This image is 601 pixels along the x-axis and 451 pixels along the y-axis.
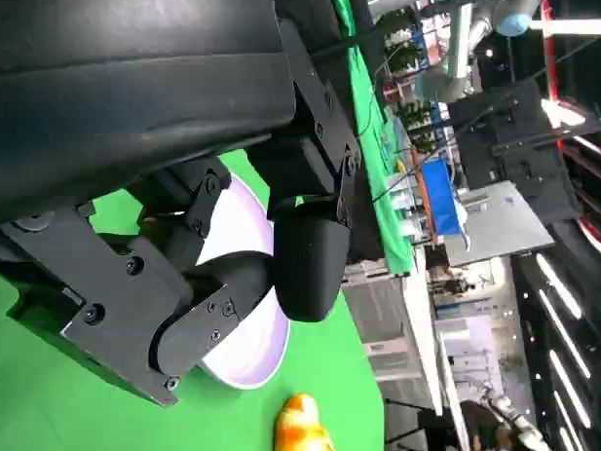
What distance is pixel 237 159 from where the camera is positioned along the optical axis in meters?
0.46

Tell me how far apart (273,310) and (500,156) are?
2288 mm

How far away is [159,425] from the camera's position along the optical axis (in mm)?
254

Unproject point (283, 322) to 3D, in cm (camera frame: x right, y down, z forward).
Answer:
(-1.7, 10.3, 40.3)

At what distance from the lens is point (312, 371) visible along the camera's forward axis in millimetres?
507

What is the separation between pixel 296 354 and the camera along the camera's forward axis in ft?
1.57

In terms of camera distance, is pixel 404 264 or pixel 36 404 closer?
pixel 36 404

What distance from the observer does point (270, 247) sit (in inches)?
17.09

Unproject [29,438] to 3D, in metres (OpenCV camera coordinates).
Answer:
(-0.130, 0.103, 0.182)

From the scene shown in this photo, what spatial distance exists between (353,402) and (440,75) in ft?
4.57

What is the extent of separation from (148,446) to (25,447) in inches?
3.14

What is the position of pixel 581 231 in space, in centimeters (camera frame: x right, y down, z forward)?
(385.4, 8.0, 518.8)

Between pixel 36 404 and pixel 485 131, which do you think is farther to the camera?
pixel 485 131

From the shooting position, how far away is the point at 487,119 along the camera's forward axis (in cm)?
235.9

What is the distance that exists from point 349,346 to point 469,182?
78.58 inches

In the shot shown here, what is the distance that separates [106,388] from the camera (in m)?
0.23

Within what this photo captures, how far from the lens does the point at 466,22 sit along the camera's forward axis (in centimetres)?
134.6

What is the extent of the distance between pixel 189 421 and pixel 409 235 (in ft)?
3.37

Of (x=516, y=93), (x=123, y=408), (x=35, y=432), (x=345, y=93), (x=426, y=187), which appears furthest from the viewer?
(x=516, y=93)

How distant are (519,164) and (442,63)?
1007 mm

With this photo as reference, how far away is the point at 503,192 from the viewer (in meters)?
1.66

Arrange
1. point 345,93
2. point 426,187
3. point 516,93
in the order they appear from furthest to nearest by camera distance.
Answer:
point 516,93, point 426,187, point 345,93
